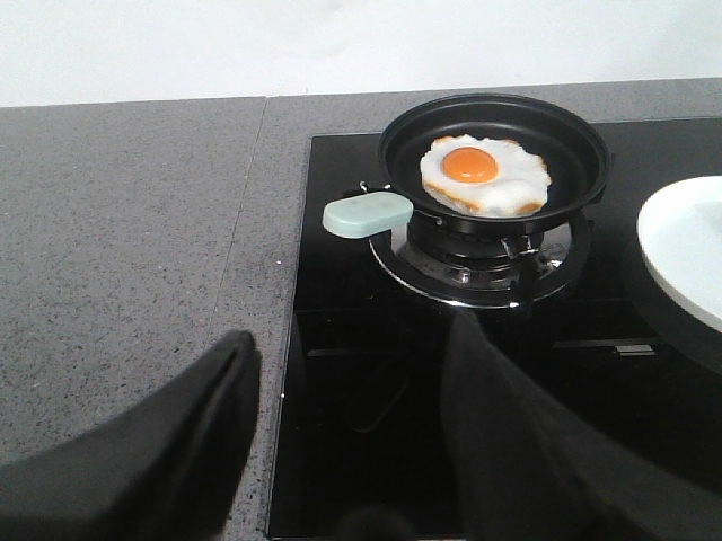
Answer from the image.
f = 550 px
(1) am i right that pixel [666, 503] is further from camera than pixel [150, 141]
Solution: No.
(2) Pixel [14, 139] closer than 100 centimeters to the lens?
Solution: Yes.
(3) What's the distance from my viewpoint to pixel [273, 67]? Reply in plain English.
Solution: From where the picture was taken, pixel [273, 67] is about 64.2 centimeters away.
